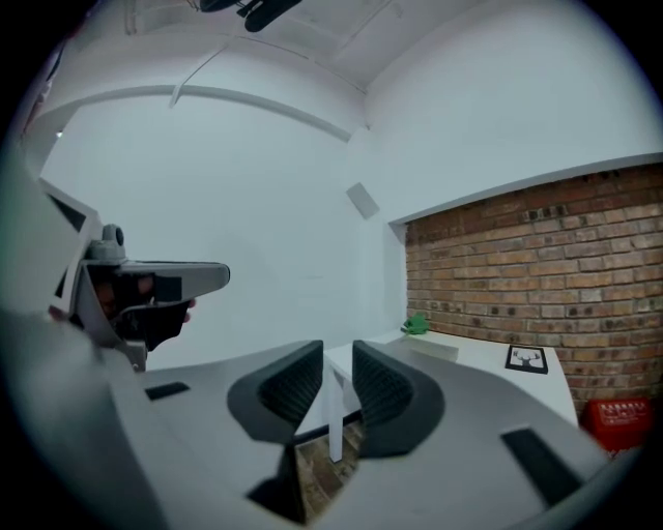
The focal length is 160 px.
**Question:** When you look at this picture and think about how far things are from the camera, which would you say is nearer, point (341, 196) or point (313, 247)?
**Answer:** The nearer one is point (313, 247).

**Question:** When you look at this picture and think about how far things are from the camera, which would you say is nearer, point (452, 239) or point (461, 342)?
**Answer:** The nearer one is point (461, 342).

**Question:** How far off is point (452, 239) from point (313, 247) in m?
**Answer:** 0.76 m or so.

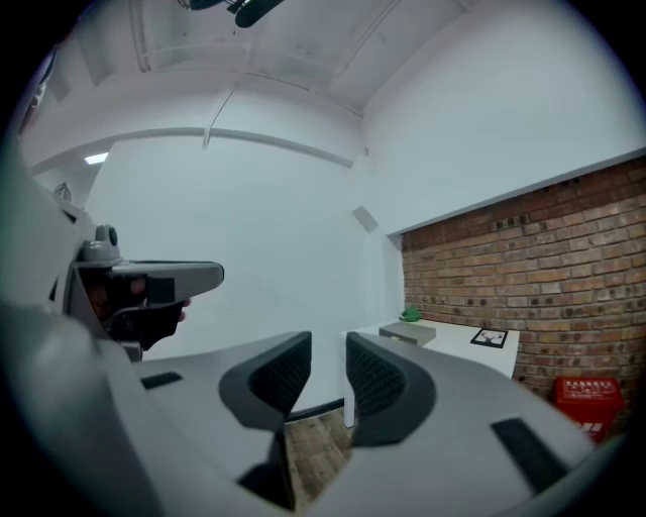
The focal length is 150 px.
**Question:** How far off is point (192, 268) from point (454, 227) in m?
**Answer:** 1.18 m or so.

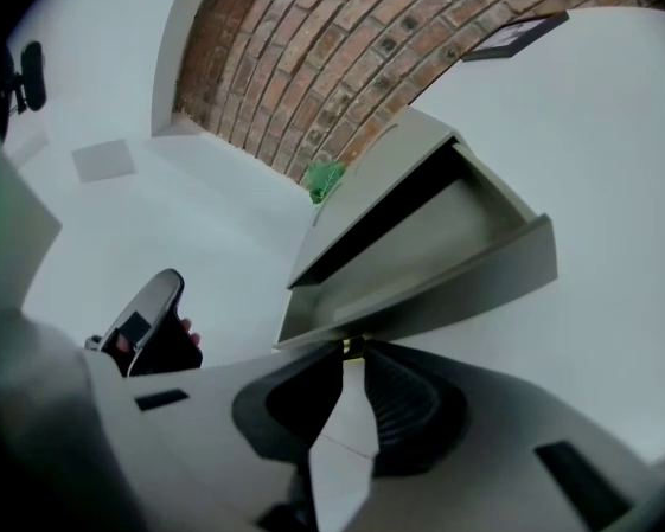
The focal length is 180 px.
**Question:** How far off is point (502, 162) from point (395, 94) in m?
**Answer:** 0.44 m or so.

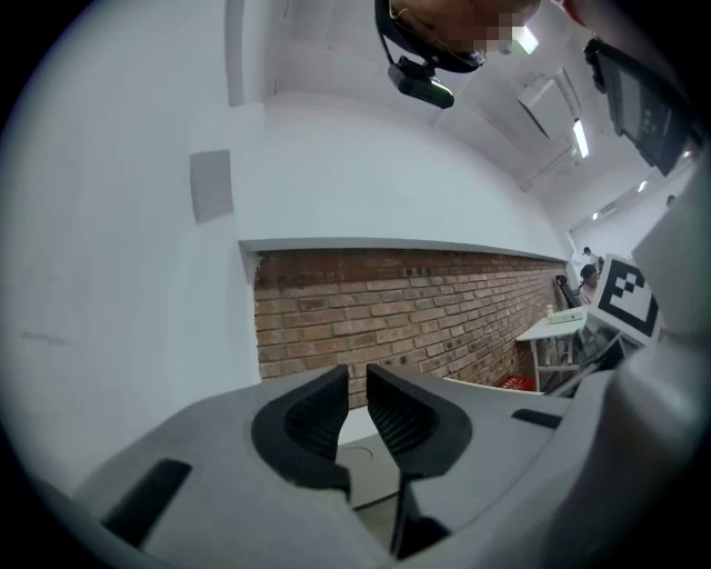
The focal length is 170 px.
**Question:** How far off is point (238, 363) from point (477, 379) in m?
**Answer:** 1.15 m or so.

